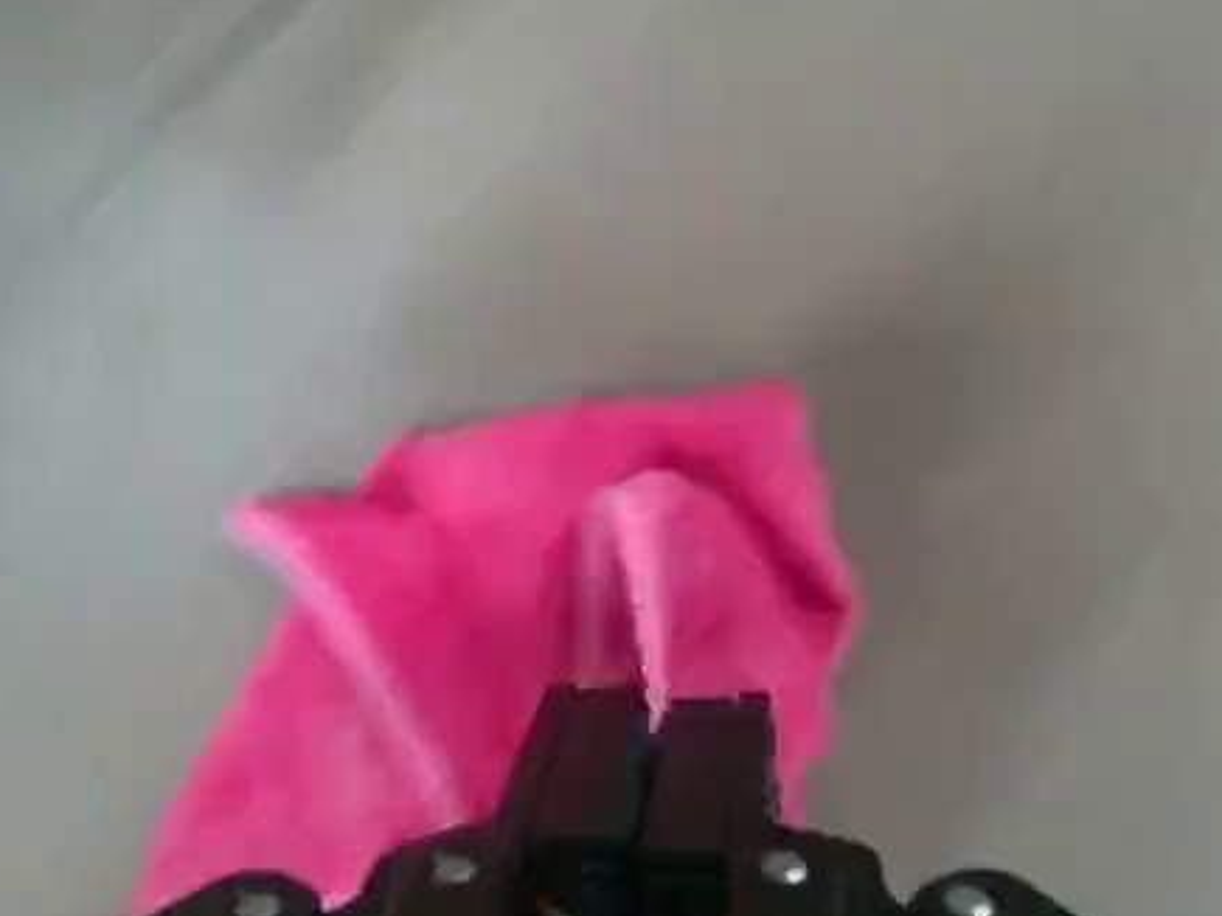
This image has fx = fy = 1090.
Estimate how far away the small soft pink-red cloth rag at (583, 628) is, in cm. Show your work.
Real span: about 12.1 cm
Endpoints: (239, 694), (849, 578)
Span in the image = sqrt((849 - 239)^2 + (694 - 578)^2) = 621 px
Depth = focal length * real span / span in the image = 1090 * 12.1 / 621 = 21.2 cm
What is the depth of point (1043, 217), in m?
0.227
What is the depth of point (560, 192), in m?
0.210
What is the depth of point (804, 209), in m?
0.219
